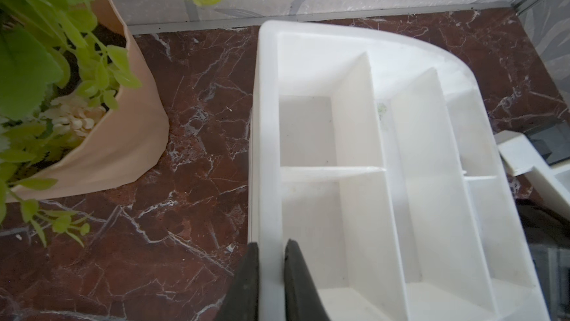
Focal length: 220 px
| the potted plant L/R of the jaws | Left. |
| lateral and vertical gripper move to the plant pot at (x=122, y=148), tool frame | Left 14.5 centimeters and down 2.3 centimeters. |
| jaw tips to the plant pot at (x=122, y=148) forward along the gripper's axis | 11.9 centimeters. |
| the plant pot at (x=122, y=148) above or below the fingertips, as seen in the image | Above. |
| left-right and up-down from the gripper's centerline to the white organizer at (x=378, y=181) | Right 6.3 centimeters and up 0.3 centimeters. |
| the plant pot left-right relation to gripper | Left. |
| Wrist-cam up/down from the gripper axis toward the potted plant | Up. |
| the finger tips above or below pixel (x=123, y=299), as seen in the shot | Above. |
